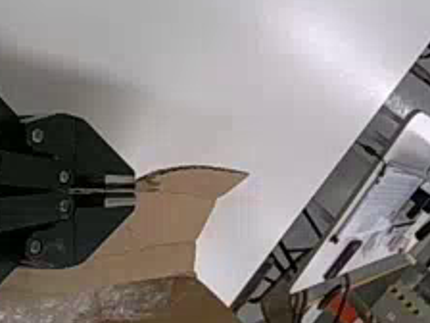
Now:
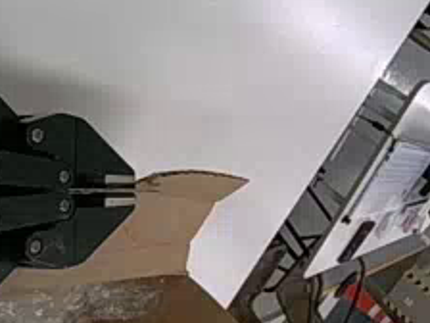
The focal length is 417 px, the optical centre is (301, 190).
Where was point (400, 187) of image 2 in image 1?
[388, 209]
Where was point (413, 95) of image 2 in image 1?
[406, 123]
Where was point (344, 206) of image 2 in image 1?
[333, 226]
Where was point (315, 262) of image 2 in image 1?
[302, 278]
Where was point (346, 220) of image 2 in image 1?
[334, 239]
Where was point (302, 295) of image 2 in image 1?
[286, 308]
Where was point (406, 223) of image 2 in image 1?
[391, 243]
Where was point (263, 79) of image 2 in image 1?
[266, 119]
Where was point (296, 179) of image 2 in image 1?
[290, 207]
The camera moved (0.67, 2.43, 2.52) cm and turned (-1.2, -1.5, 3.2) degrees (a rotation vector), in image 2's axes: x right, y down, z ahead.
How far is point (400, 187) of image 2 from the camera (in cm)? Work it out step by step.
Match in image 1: (388, 209)
Lens distortion: small
With the camera's turn undone = (388, 209) rotated by (1.2, 1.5, -3.2) degrees = (400, 195)
Shift in y = 195 - 187 = 8 px, too small to triangulate
Depth ≈ 122.8 cm
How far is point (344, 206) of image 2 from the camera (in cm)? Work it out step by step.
Match in image 1: (333, 226)
Lens distortion: small
With the camera's turn undone = (333, 226) rotated by (1.2, 1.5, -3.2) degrees = (346, 215)
Shift in y = 215 - 206 = 9 px, too small to triangulate
Depth ≈ 103.1 cm
